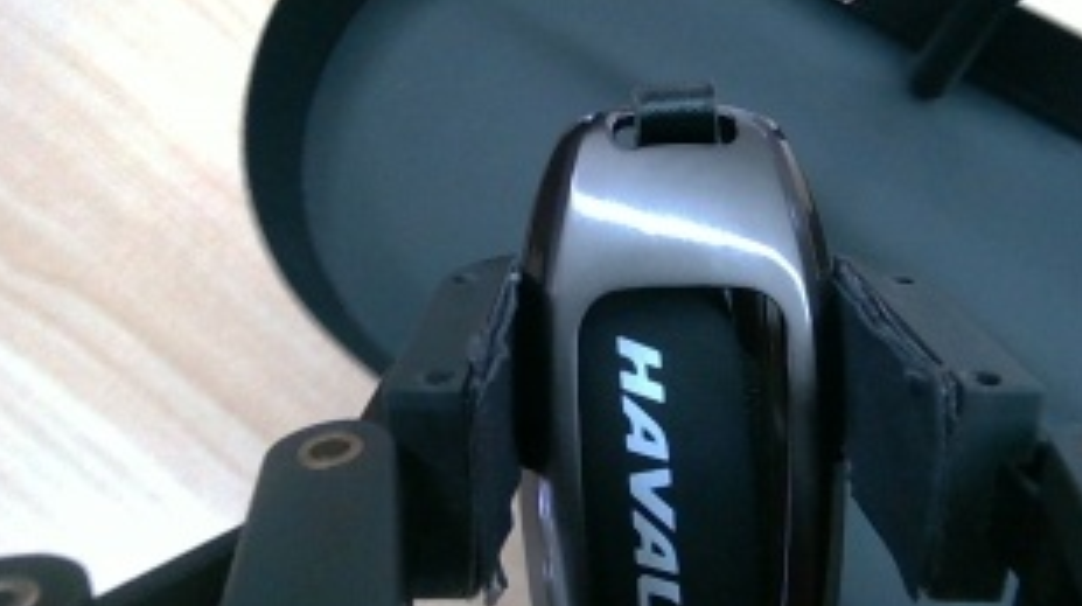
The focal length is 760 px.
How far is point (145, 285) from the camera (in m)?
0.212
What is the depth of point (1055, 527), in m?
0.064
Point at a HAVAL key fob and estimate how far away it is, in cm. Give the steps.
Location: (677, 429)
Edge pixels: (527, 396), (824, 388)
Size in the image = sqrt((824 - 527)^2 + (396 - 388)^2) = 297 px
True size ≈ 3.6 cm
Distance = focal length * true size / size in the image = 760 * 3.6 / 297 = 9.2 cm
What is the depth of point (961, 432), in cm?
7.0
